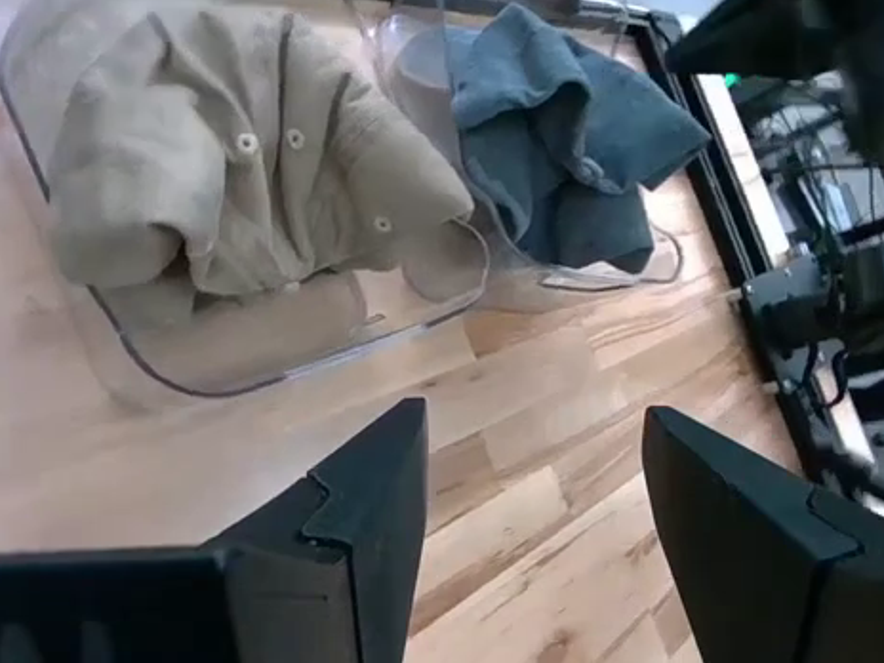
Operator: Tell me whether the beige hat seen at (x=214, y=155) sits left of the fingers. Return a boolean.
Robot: True
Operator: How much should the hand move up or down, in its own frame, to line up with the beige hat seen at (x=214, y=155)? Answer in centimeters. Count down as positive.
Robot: -3.8
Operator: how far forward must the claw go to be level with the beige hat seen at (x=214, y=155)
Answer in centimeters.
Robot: 14.3
